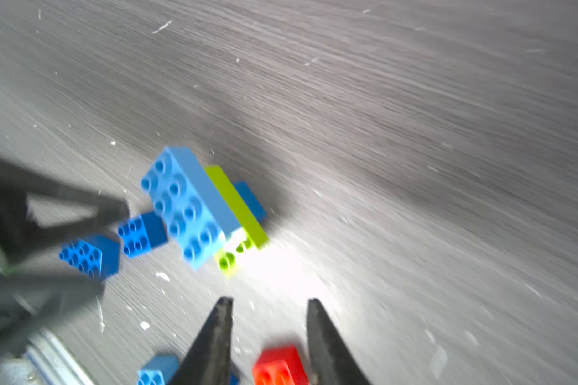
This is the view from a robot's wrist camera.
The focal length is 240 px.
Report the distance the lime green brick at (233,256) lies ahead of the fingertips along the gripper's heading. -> The lime green brick at (233,256) is 5.0 cm ahead.
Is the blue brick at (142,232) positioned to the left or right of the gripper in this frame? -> Looks like left.
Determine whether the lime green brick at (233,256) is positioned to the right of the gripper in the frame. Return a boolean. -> False
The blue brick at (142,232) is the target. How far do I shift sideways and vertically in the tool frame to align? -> To center the blue brick at (142,232) on the tool axis, the gripper moves 12.3 cm left and 5.1 cm down.
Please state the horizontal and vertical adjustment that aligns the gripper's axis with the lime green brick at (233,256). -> Aligning the claw with the lime green brick at (233,256) in the gripper frame takes 3.1 cm left and 2.3 cm down.
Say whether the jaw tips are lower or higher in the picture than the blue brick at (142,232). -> The jaw tips are lower in the picture.
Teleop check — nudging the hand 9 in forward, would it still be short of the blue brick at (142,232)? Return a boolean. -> False
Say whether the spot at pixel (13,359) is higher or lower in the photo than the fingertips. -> In the photo, the spot at pixel (13,359) appears lower than the fingertips.
